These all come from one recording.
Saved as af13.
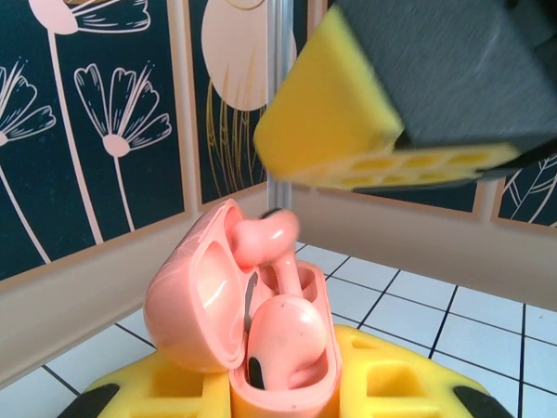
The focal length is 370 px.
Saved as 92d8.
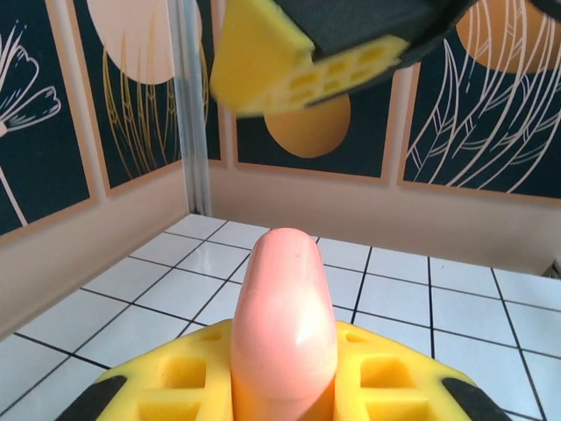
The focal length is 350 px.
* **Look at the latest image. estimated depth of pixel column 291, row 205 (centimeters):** 76
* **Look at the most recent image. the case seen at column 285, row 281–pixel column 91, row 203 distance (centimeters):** 58
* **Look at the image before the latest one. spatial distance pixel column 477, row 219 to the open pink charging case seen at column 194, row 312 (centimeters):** 70
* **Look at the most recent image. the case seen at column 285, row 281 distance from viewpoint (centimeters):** 7
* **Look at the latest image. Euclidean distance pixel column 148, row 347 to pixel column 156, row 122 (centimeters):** 44
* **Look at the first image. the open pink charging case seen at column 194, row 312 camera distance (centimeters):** 6
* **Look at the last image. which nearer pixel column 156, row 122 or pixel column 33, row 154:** pixel column 33, row 154
